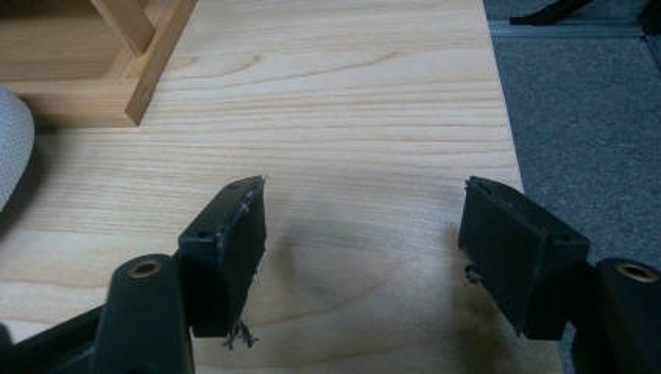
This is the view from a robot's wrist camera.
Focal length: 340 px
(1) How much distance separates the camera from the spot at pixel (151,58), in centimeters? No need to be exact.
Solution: 16
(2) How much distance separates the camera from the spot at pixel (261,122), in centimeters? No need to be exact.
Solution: 14
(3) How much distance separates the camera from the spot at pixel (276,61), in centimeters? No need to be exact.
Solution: 16
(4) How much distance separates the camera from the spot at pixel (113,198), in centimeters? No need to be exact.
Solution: 13
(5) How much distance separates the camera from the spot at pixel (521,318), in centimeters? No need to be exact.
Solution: 7
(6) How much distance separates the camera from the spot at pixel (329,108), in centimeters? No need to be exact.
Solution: 14
